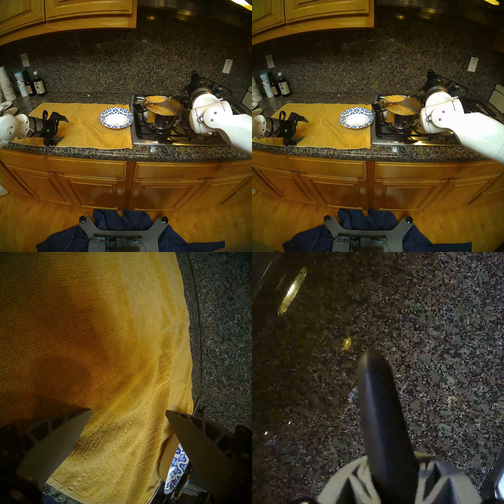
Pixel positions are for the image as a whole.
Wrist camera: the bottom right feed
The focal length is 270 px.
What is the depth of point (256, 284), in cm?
49.3
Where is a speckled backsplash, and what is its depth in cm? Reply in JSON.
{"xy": [431, 298], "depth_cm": 53.2}
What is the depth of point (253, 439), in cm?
49.5
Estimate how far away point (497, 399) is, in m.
0.538
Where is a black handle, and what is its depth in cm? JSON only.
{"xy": [386, 425], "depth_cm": 10.8}
